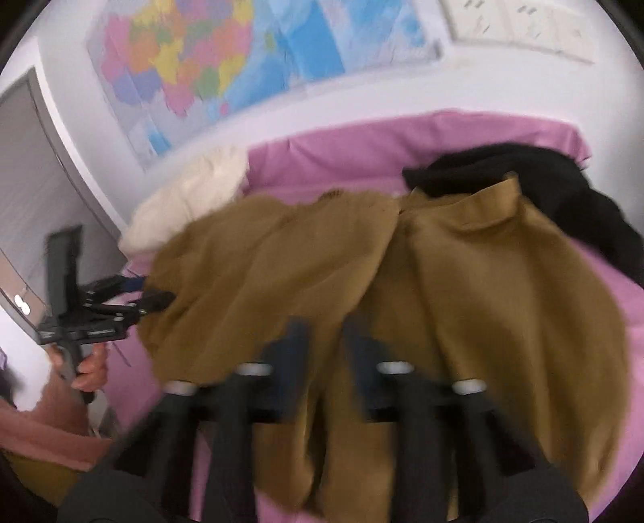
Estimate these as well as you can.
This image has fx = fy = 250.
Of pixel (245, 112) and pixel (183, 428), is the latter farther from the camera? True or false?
false
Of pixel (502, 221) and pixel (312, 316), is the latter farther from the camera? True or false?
false
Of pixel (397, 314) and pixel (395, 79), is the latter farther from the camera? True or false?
true
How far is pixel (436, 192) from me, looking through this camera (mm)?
249mm
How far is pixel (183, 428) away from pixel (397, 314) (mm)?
122mm
